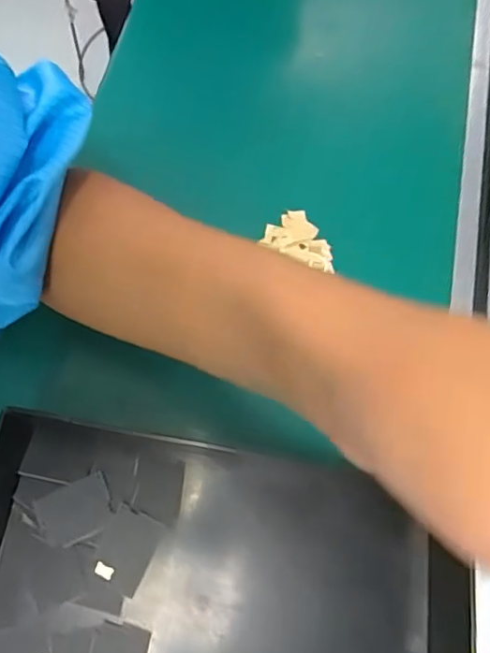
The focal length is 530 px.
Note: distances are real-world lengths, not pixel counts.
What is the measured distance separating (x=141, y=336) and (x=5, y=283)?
0.071 metres

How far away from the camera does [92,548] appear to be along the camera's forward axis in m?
0.315

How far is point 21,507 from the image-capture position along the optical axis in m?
0.318

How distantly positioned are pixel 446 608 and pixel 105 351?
0.259 m

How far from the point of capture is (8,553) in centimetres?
31.2

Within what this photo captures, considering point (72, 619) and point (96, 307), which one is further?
point (72, 619)

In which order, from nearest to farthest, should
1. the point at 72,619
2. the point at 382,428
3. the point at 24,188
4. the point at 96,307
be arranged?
the point at 382,428, the point at 24,188, the point at 96,307, the point at 72,619

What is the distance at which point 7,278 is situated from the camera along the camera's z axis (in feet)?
0.802

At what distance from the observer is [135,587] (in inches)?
12.22

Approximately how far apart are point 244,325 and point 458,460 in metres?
0.078

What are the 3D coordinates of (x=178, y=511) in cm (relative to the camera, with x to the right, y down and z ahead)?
(-4.1, 10.9, 33.0)

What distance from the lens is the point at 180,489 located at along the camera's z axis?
33.3 cm

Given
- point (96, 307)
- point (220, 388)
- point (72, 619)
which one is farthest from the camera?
point (220, 388)

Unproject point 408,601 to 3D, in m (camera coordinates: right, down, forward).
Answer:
(0.089, 0.152, 0.330)

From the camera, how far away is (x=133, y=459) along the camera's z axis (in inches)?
13.12

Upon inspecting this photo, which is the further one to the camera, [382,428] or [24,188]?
[24,188]

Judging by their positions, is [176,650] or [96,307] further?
[176,650]

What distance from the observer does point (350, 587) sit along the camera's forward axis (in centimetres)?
33.4

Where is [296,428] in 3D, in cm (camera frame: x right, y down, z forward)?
(3.2, 6.5, 36.4)

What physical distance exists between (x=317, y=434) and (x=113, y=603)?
15.6 cm

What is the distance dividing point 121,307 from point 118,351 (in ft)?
0.428

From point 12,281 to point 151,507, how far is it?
0.535 ft

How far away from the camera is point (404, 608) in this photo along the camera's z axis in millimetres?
330
